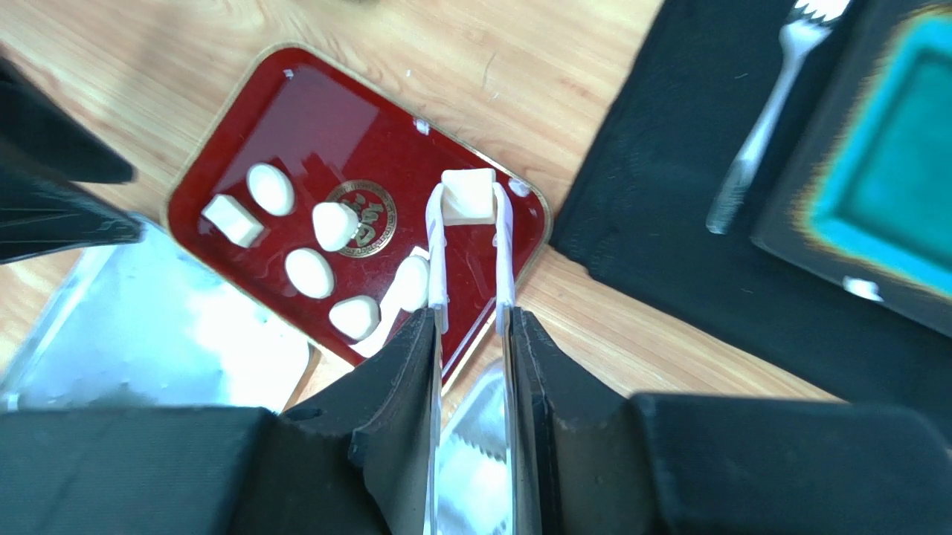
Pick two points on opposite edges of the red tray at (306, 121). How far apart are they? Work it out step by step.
Real size ≈ 16.6 cm
Opposite edges: (293, 325), (418, 120)
Size in pixels = √((418 - 293)² + (325 - 120)²) = 240 px
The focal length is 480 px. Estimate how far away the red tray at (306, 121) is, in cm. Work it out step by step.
Depth = focal length × real size / size in pixels = 480 × 16.6 / 240 = 33.2 cm
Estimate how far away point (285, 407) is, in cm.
33.4
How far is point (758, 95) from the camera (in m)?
0.315
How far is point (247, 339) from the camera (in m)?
0.341
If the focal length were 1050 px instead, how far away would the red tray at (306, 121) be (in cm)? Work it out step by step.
Depth = focal length × real size / size in pixels = 1050 × 16.6 / 240 = 72.6 cm
